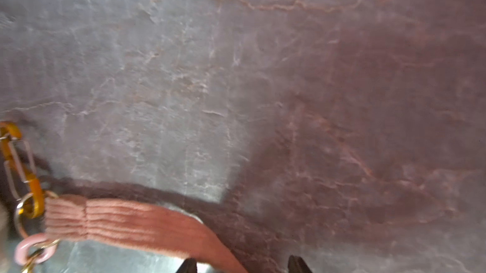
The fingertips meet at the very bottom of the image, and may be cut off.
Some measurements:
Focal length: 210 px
Relative to the end effector, the pink strap seen at (138, 223) falls on the left.
The pink strap seen at (138, 223) has a depth from the camera of 4.3 inches.
